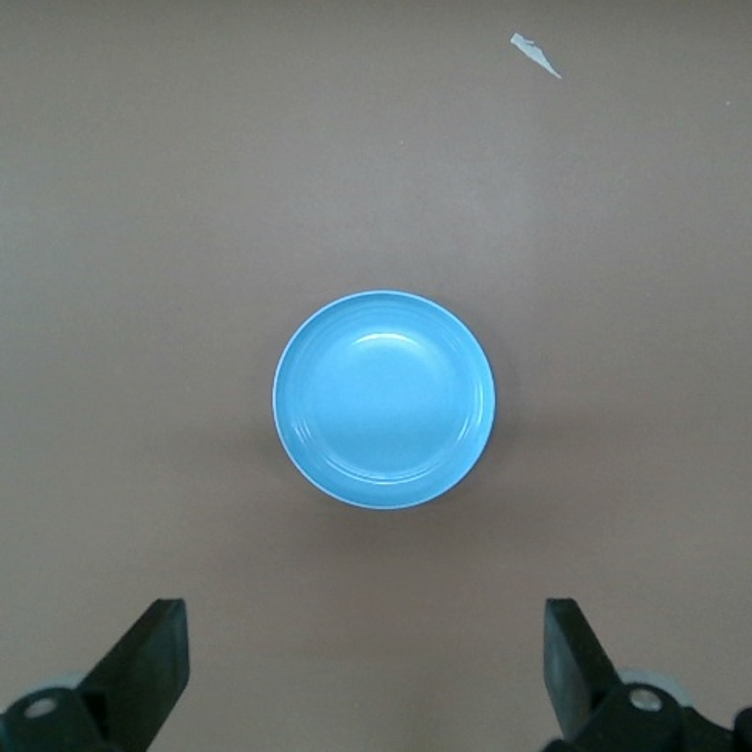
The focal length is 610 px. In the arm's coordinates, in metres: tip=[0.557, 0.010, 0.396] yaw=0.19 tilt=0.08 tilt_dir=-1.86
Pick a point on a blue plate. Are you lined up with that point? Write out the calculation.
Blue plate: pixel (383, 400)
Spot straight below the gripper: (411, 381)
Error right in the picture ≈ -0.027 m
Error up in the picture ≈ -0.017 m
Picture right, in the arm's axes = (cos(yaw), sin(yaw)) = (cos(0.19), sin(0.19)) = (0.982, 0.189)
Picture up, in the arm's axes = (-sin(yaw), cos(yaw)) = (-0.189, 0.982)
Move = error right × picture right + error up × picture up = -0.027 × (0.982, 0.189) + (-0.017) × (-0.189, 0.982) = (-0.023, -0.022) m
New position = tip + move = (0.557, 0.010) + (-0.023, -0.022) = (0.534, -0.012) m
Distance to move = √((-0.023)² + (-0.022)²) = 0.032 m
Lined up (within 0.02 m)? 0.032 ≥ 0.02, so no
